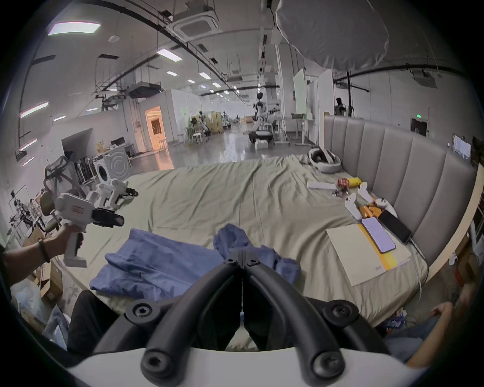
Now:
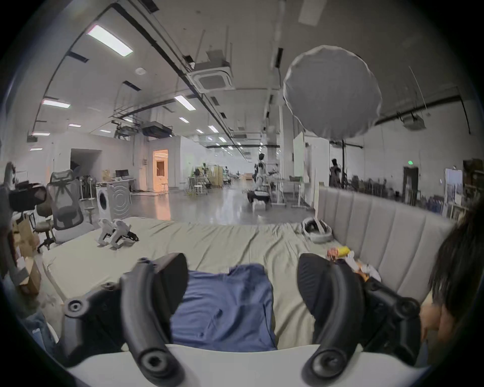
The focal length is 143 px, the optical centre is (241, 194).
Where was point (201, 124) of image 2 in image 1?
[191, 73]
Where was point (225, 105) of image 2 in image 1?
[215, 50]
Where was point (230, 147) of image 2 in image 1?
[225, 91]
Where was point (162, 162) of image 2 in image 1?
[156, 121]
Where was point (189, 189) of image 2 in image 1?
[188, 140]
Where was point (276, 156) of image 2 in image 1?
[277, 96]
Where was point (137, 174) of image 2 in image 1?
[133, 138]
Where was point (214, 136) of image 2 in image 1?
[207, 83]
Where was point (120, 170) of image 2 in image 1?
[115, 140]
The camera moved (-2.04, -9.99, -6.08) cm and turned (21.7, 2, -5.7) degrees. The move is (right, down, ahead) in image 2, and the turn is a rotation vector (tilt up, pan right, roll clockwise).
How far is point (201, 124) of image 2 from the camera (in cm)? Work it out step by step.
Same point in image 1: (191, 73)
Lens distortion: too large to triangulate
Depth by eye: about 742.6 cm
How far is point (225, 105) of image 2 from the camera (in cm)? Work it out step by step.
Same point in image 1: (215, 50)
Lens distortion: too large to triangulate
Depth by eye: about 725.1 cm
